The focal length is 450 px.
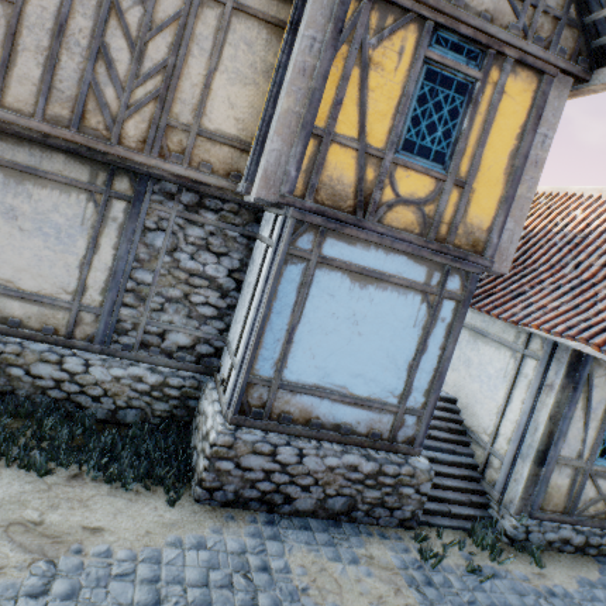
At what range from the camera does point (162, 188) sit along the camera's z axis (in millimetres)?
6647

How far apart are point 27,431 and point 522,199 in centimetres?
782

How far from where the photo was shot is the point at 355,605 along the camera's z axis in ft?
17.7

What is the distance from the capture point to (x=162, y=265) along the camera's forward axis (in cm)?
694

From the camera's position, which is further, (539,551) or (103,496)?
(539,551)

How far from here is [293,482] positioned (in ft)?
21.0

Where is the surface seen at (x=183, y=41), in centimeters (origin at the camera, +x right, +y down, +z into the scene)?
(-162, -355, 567)

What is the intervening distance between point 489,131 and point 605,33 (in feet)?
6.73

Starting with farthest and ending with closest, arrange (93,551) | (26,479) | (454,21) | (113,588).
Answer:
(454,21)
(26,479)
(93,551)
(113,588)

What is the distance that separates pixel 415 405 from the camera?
7002 mm

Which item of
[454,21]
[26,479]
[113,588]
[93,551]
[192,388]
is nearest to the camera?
[113,588]

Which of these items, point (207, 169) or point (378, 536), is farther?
point (378, 536)

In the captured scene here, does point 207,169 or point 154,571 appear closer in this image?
point 154,571

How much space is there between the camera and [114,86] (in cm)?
557

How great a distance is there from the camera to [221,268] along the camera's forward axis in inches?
284

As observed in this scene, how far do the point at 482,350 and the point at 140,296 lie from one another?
20.9 feet

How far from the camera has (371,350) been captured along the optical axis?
6.57m

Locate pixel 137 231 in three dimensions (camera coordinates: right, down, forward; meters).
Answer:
(-2.55, -1.10, 6.67)

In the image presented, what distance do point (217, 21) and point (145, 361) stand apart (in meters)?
5.17

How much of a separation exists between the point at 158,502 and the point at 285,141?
4.81 m

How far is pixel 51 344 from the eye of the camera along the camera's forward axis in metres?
6.71

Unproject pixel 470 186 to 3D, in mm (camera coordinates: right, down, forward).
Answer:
(2351, -1677, 6433)

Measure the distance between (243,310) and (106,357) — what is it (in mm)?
2250
